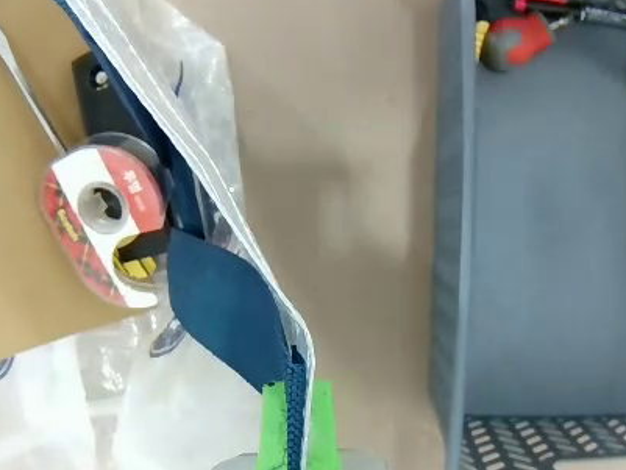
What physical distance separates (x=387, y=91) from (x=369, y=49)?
0.106ft

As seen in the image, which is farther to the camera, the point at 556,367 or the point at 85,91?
the point at 556,367

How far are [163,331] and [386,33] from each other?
25.2cm

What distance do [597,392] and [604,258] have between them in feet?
0.313

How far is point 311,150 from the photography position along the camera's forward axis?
1.208 ft

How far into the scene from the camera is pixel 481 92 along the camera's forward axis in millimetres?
364

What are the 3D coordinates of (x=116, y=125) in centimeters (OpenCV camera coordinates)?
(-10.2, -5.9, 28.1)

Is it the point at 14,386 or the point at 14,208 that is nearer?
the point at 14,208

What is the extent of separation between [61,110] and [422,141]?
223 millimetres

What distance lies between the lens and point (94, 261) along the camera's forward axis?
0.280 m

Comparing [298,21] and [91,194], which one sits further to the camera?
[298,21]

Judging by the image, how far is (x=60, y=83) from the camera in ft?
0.923

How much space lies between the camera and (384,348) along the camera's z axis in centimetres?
36.2

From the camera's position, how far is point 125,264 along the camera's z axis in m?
0.277

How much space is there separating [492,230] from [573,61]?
138mm

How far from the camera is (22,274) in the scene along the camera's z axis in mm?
269

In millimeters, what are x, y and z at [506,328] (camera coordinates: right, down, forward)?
(129, 61, 359)

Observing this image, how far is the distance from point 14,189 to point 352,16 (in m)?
0.243

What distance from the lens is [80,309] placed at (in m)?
0.305

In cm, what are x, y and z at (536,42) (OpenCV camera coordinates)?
(14.5, -12.9, 33.9)

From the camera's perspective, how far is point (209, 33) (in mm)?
374
